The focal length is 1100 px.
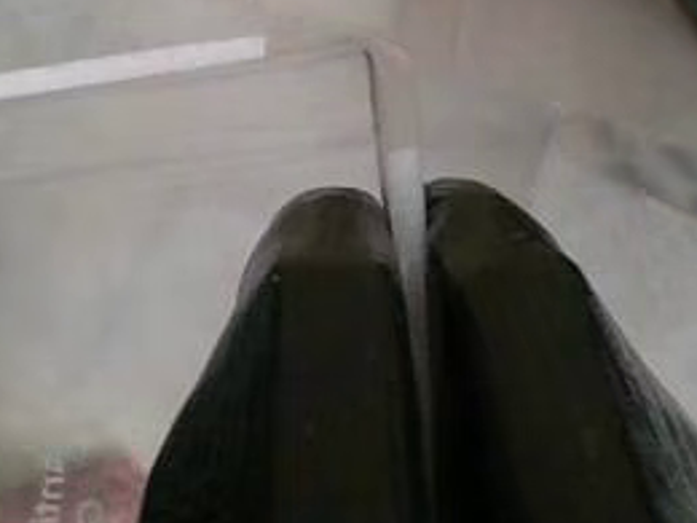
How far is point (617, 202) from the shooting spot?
27.74 inches

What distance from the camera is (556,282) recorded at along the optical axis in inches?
2.91

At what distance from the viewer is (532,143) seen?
717mm

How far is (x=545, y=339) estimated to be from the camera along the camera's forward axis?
69 mm

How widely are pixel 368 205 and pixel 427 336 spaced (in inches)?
0.52

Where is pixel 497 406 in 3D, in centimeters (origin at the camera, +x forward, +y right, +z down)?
(6.6, 0.9, 0.8)

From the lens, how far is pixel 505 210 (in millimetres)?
84

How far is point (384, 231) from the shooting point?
8.3 centimetres

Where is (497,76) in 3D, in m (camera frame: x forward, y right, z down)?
(0.725, 0.100, -0.125)

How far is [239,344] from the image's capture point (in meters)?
0.071

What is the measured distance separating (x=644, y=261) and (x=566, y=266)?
2.116 ft

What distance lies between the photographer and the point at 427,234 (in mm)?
87

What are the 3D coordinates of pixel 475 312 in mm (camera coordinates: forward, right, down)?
(72, 8, 3)

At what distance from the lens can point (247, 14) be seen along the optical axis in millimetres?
753
